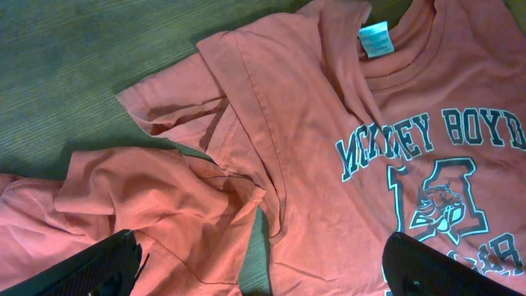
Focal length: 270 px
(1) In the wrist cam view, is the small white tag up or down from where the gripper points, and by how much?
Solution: up 6.3 cm
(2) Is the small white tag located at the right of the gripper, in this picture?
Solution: yes
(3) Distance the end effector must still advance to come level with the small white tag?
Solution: about 25.0 cm
